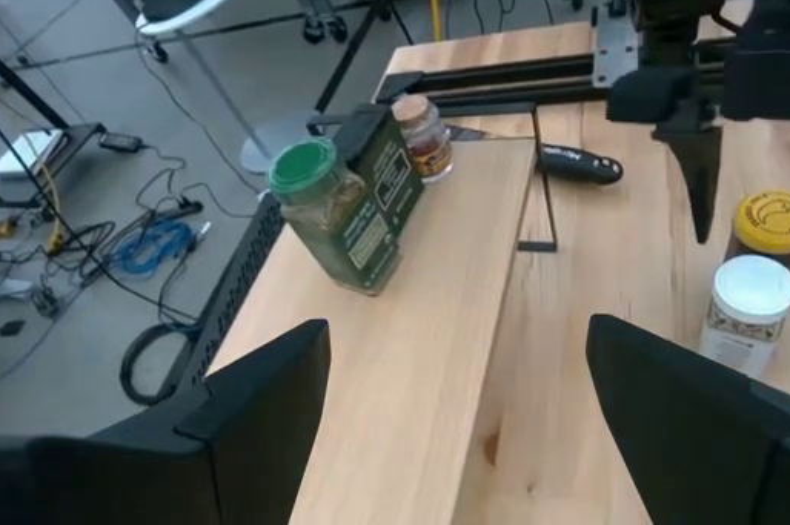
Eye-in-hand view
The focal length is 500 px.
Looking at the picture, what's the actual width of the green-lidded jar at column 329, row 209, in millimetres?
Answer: Approx. 50 millimetres
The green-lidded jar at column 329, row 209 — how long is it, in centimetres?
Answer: Approx. 11.0 centimetres
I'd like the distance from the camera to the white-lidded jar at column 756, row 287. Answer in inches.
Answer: Approx. 12.3 inches
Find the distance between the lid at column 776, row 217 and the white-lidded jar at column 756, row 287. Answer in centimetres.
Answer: Approx. 6.1 centimetres
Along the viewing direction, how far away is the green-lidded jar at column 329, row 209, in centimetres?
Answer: Approx. 28.7 centimetres
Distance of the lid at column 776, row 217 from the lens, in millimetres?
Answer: Approx. 336 millimetres
